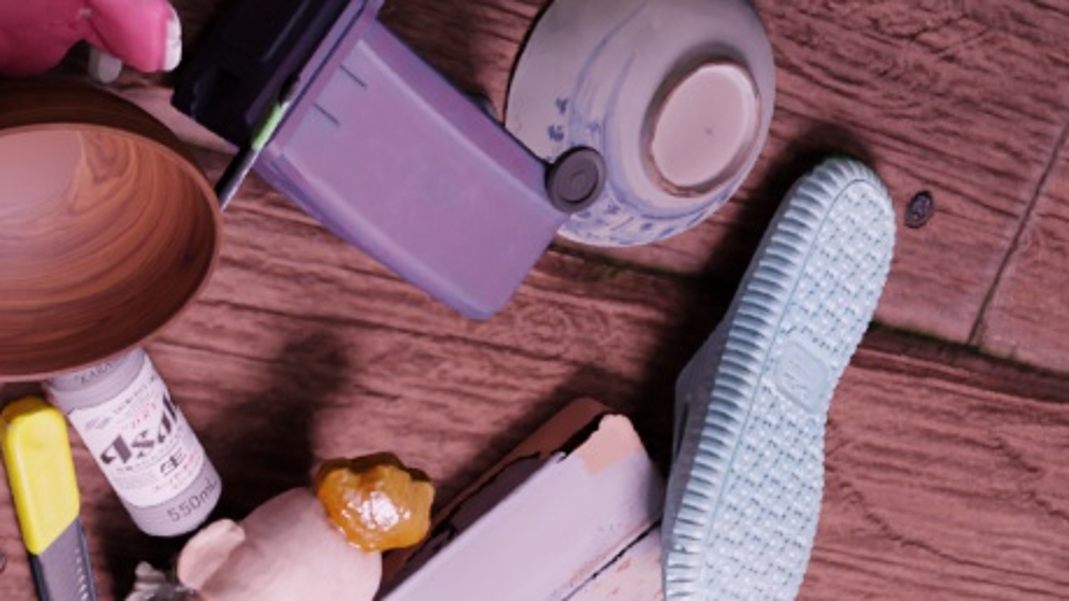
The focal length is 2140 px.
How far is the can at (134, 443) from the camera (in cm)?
94.1
